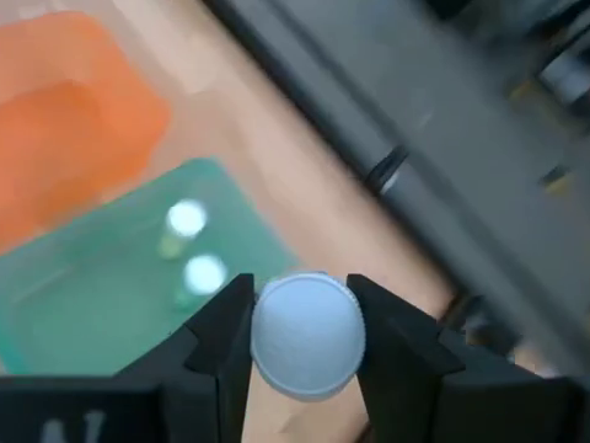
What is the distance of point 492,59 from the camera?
241.1 cm

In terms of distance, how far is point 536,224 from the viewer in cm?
200.6

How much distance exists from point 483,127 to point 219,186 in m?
2.09

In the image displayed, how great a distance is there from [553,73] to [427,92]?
3.098 feet

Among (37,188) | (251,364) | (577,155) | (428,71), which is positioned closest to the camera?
(251,364)

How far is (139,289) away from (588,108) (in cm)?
310.8

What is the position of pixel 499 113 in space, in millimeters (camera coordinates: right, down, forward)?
(1113, -588, 2255)

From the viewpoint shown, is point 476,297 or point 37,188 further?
point 476,297

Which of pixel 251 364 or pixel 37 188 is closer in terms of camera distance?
pixel 251 364

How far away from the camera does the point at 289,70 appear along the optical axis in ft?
1.57

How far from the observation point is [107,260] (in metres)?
0.30

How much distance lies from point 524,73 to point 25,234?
2.77 metres

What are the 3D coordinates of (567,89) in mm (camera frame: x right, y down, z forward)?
(1538, -750, 2360)

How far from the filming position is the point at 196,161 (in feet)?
1.23

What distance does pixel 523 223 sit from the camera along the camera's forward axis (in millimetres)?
1957

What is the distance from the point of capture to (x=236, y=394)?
0.07 meters

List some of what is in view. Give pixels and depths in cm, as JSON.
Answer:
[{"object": "small white-capped bottle", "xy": [305, 335], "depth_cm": 8.7}]

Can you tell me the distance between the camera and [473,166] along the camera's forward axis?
1952 millimetres
